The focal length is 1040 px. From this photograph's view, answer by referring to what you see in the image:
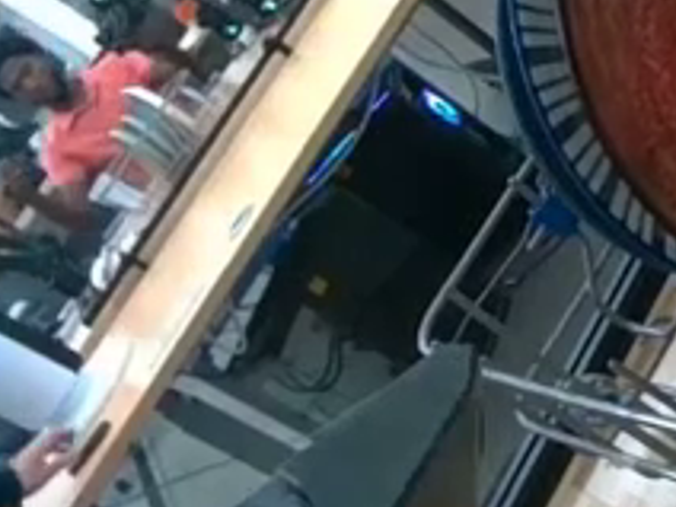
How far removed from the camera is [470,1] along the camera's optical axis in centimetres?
317.6

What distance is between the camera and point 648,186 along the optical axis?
323 millimetres

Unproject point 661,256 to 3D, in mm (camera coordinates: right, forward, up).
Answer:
(105, 324, -1)

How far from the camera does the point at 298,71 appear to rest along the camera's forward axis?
7.378ft

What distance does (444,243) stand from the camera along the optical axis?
266.6 centimetres

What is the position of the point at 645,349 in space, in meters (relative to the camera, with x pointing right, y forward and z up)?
(0.160, 0.522, -0.050)

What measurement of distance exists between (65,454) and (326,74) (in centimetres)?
84.0

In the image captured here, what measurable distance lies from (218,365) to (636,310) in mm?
1832

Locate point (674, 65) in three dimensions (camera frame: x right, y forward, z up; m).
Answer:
(0.111, 0.327, 0.062)

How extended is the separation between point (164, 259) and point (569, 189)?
204.9 centimetres

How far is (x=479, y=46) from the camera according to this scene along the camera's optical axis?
3270 millimetres

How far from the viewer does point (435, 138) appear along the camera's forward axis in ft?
8.595

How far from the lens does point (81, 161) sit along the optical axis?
290.5 cm

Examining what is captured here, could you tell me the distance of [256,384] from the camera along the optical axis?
2.363m

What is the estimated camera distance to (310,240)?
2397 mm

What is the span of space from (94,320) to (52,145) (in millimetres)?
616
